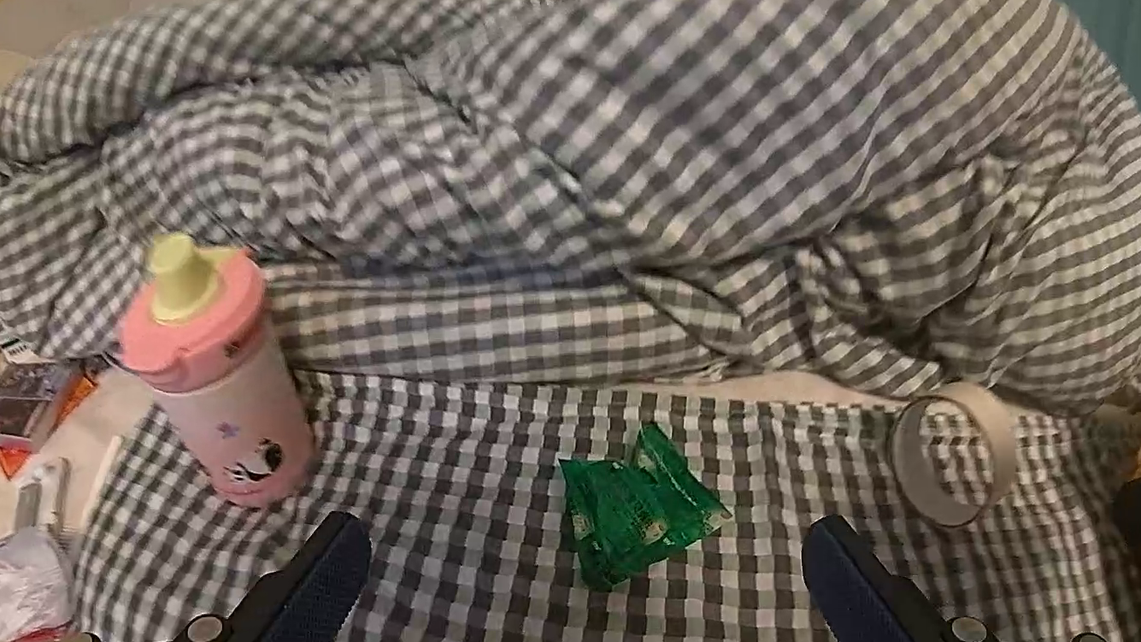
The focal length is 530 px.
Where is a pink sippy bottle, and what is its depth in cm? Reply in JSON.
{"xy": [217, 378], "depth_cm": 20.0}
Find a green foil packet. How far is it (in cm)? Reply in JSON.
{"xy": [638, 516], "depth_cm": 24.6}
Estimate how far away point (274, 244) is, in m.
0.286
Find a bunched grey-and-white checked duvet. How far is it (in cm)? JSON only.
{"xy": [606, 151], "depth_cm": 24.4}
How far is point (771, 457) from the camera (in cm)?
28.8
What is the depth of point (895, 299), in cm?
30.1
